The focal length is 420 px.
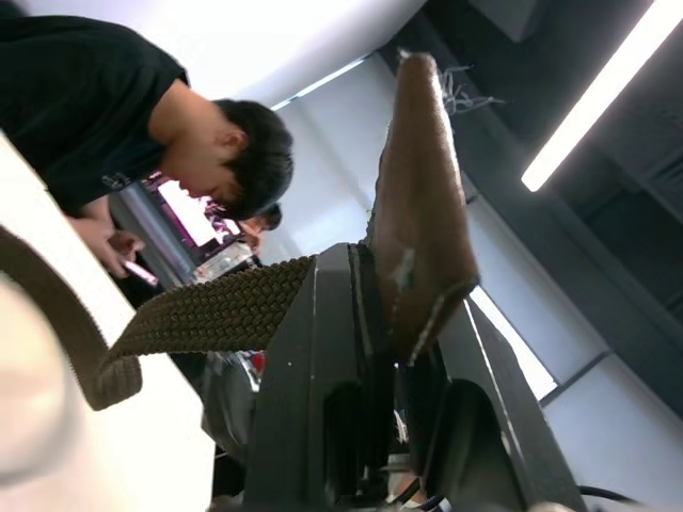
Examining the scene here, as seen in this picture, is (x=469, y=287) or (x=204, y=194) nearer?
(x=469, y=287)

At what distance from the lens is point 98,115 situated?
0.795 meters

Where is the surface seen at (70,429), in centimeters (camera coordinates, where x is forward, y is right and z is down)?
(27.5, -17.8, 11.5)

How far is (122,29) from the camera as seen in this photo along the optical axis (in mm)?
817

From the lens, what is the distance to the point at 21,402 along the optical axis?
0.818ft

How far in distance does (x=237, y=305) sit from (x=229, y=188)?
886 millimetres

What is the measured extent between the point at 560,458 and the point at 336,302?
0.132 feet

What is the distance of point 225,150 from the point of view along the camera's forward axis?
35.77 inches

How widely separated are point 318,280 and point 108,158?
3.073ft

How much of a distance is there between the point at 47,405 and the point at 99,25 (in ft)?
2.642

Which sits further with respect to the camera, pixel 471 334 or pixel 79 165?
pixel 79 165

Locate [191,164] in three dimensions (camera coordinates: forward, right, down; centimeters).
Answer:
(92.0, -32.7, -19.9)

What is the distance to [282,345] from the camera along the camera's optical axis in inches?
2.54

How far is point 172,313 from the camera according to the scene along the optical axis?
0.127 m

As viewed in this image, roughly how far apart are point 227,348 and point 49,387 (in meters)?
0.246

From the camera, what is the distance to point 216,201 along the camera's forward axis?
984 millimetres

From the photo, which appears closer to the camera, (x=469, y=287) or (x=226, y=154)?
(x=469, y=287)

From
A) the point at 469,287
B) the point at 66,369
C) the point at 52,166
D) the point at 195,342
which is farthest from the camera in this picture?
the point at 52,166

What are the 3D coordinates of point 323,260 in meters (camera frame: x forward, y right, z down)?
(0.080, -0.003, 0.001)

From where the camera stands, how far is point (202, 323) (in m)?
0.114

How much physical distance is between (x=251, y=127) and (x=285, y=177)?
13.2cm

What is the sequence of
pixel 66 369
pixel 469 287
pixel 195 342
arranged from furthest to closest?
1. pixel 66 369
2. pixel 195 342
3. pixel 469 287

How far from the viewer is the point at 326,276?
7.4 cm
